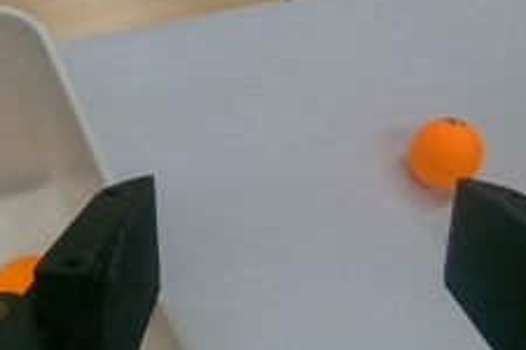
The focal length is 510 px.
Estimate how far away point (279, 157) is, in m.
0.29
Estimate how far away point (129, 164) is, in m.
0.27
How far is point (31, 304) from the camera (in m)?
0.07
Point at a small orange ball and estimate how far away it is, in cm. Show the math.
Location: (447, 143)
Endpoints: (411, 169), (478, 135)
Size in the image = sqrt((478 - 411)^2 + (169 - 135)^2) = 75 px
Real size: about 4.0 cm
Distance from the camera = focal length * real size / size in the image = 510 * 4.0 / 75 = 27.2 cm
